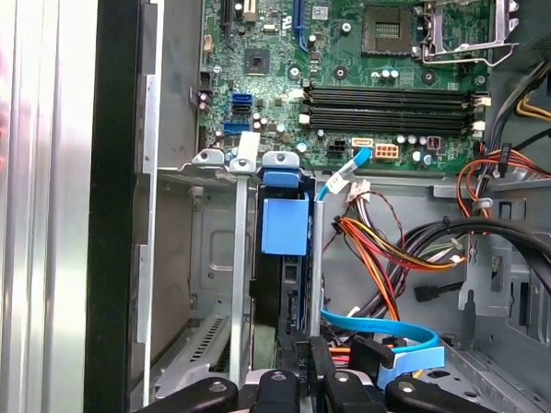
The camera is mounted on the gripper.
Prompt: Which one is less deep in the scene, the point at (x=346, y=147) or the point at (x=129, y=339)?
Options: the point at (x=129, y=339) | the point at (x=346, y=147)
Response: the point at (x=129, y=339)

Prompt: Need the closer of the point at (x=246, y=177) and the point at (x=298, y=88) to the camera.
Options: the point at (x=246, y=177) | the point at (x=298, y=88)
Response: the point at (x=246, y=177)

Prompt: Farther one, the point at (x=265, y=194) or the point at (x=357, y=214)?
Options: the point at (x=265, y=194) | the point at (x=357, y=214)
Response: the point at (x=357, y=214)

Prompt: Work out how far the point at (x=265, y=194) is from the point at (x=298, y=88).
Options: 16.9 cm | 34.5 cm
Response: 16.9 cm

Prompt: Estimate the real-world distance between the point at (x=357, y=214) and the point at (x=298, y=300).
Options: 25.5 cm | 14.3 cm
Response: 14.3 cm

Prompt: Depth estimate for the point at (x=298, y=300), please.
Options: 18.0 cm | 35.0 cm
Response: 18.0 cm

